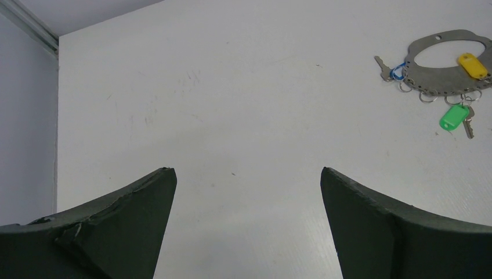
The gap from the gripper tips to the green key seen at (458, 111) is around 35.9 centimetres.
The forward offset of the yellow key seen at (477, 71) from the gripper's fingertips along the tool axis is 23.1 centimetres.
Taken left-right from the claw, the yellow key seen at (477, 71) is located 33.2 centimetres to the right.
